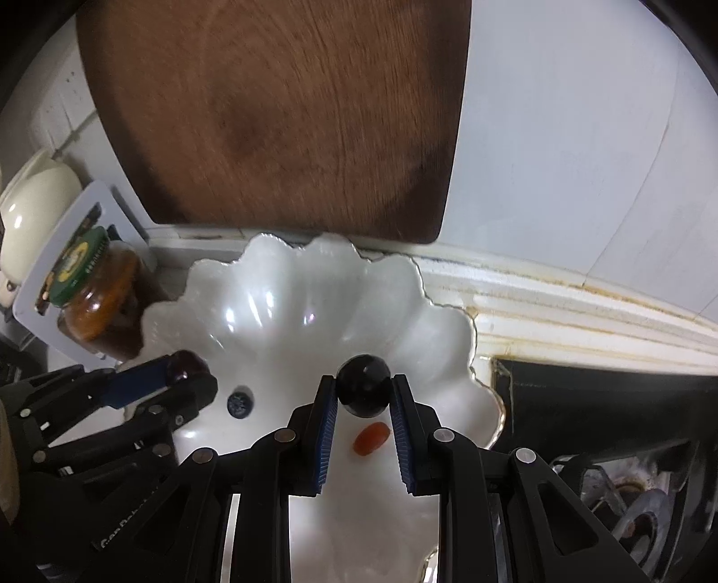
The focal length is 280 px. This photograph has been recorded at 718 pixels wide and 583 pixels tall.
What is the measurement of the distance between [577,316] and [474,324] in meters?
0.158

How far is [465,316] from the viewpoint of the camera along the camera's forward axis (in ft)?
0.558

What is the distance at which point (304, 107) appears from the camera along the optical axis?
0.357ft

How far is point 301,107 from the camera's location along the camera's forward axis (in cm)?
10.9

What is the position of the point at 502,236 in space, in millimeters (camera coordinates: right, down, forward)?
(108, -56, 191)

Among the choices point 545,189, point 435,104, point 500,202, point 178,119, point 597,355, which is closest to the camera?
point 435,104

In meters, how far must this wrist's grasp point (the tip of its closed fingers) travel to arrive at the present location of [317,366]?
0.103

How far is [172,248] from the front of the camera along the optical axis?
27.4 centimetres

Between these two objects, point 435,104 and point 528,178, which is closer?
point 435,104

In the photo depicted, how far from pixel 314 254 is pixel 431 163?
5.06 inches

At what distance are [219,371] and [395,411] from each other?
0.185 meters

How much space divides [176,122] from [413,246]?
20.6 centimetres

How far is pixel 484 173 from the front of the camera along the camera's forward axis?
0.151 m

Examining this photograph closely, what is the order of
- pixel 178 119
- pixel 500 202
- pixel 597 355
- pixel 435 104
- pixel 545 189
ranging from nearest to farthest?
pixel 435 104
pixel 178 119
pixel 545 189
pixel 500 202
pixel 597 355

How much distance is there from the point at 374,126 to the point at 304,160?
1.79 inches

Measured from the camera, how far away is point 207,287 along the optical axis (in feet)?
0.700

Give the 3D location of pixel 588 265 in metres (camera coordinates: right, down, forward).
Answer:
(0.200, -0.038, 0.182)

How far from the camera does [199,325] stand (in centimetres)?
21.6

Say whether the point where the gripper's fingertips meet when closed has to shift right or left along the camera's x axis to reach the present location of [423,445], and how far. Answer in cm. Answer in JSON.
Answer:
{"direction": "right", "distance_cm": 1.8}

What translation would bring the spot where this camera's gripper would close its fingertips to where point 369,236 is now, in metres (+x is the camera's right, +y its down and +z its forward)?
(0.004, -0.084, 0.048)

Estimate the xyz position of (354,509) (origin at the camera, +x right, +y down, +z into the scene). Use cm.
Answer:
(-0.6, 14.5, 16.2)

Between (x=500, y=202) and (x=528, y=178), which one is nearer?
(x=528, y=178)

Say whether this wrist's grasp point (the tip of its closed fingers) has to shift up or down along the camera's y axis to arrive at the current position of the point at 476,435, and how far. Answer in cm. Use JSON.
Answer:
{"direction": "down", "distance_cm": 3.9}

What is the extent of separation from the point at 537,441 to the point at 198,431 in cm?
28.9

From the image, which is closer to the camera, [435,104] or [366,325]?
[435,104]

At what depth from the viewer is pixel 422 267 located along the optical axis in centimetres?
23.1

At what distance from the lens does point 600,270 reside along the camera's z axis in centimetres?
18.0
